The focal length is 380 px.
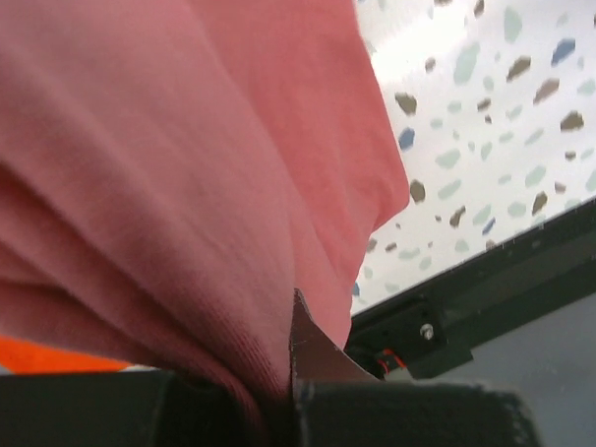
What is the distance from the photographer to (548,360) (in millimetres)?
425

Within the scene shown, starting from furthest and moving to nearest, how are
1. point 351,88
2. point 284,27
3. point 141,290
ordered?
point 351,88 > point 284,27 > point 141,290

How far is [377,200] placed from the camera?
10.51 inches

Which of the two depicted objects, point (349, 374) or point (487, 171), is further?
point (487, 171)

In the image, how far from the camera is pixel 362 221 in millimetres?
258

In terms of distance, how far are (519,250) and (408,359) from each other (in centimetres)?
15.2

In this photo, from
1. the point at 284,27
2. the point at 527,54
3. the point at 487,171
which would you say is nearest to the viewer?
the point at 284,27

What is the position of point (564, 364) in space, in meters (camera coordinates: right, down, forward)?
(0.305, 0.162, 0.432)

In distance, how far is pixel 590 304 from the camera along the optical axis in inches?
15.28

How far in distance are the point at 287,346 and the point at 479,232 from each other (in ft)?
0.97

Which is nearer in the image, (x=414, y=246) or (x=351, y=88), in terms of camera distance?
(x=351, y=88)

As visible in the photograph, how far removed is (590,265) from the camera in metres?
0.36

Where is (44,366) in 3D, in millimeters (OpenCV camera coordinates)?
(-214, 121, 319)

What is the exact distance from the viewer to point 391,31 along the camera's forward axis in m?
0.25

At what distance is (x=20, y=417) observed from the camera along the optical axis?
0.100 feet

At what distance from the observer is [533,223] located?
336mm

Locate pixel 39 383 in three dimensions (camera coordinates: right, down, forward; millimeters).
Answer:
(-22, 14, 33)

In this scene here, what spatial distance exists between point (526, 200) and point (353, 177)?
0.17 m

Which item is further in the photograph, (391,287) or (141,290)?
(391,287)

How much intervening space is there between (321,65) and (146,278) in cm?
18.7

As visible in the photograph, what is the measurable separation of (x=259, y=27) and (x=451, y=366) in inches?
14.83

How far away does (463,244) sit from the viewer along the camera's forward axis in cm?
33.7

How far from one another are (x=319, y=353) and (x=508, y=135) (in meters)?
0.28
